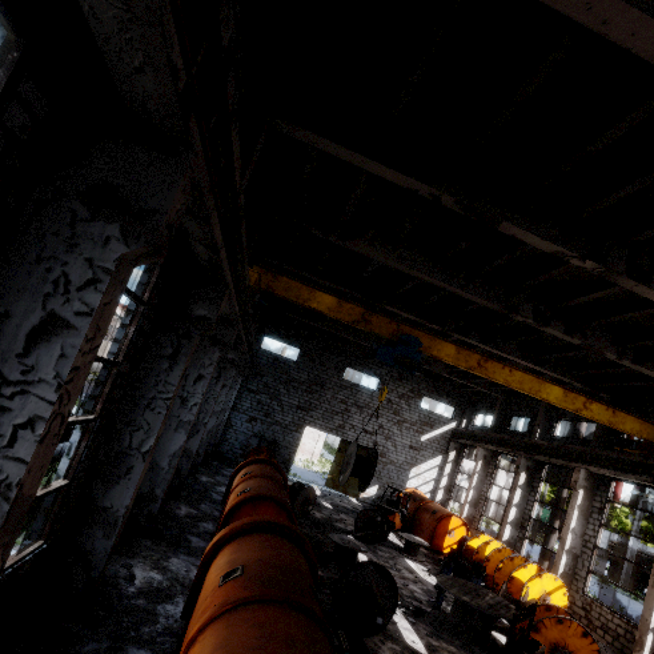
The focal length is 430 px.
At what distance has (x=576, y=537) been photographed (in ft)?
58.8

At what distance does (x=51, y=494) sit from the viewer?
672 centimetres

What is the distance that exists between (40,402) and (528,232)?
31.6 ft

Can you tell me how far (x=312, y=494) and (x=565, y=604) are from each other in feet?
35.8

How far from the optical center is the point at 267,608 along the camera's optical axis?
5.24 m

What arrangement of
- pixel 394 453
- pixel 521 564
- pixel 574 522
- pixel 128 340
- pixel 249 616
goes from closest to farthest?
1. pixel 249 616
2. pixel 128 340
3. pixel 521 564
4. pixel 574 522
5. pixel 394 453

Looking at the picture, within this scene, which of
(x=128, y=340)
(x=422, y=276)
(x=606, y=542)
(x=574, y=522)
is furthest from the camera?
(x=606, y=542)

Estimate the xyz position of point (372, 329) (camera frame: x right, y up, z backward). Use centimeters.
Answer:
(159, -14, -1481)

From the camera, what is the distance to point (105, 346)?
6808cm

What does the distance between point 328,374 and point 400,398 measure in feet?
19.0

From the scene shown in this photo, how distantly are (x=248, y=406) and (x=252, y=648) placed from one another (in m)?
26.1

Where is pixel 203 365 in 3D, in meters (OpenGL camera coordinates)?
(-3.56, -1.16, -12.34)

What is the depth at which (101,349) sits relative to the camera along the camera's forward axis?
66917mm

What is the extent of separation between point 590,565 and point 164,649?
18009mm

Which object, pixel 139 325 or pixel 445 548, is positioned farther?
pixel 445 548

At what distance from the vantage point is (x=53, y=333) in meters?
3.51

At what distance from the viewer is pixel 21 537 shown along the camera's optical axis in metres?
10.2

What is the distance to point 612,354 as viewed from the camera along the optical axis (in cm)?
1457

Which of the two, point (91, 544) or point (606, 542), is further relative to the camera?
point (606, 542)

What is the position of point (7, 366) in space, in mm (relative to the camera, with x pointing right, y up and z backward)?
(-2509, -328, -3414)

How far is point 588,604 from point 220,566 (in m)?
17.4

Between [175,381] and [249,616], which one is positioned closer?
[249,616]

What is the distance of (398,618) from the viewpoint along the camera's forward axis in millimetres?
11591
